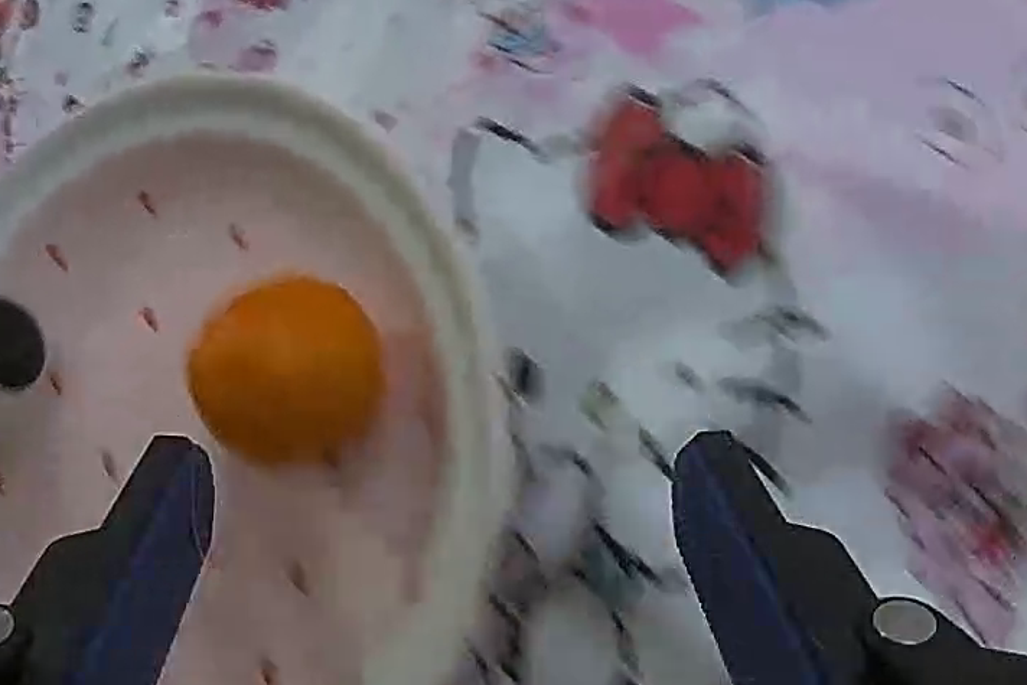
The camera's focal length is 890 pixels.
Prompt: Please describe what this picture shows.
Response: The picture shows a round orange object resting on a pale plate with a pinkish, speckled interior, placed on a colourful cartoon-printed surface, with two dark gripper fingers in the foreground.

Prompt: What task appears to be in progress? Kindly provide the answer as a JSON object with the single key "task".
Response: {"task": "using the gripper to pick up or place the round orange object at the plate"}

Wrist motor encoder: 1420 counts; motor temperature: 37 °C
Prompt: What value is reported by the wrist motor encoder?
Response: The wrist motor encoder reports 1420 counts.

Prompt: Ignore everything else; how wide is the orange near [286, 368]? Give it in inches.
Response: Something like 1.7 in.

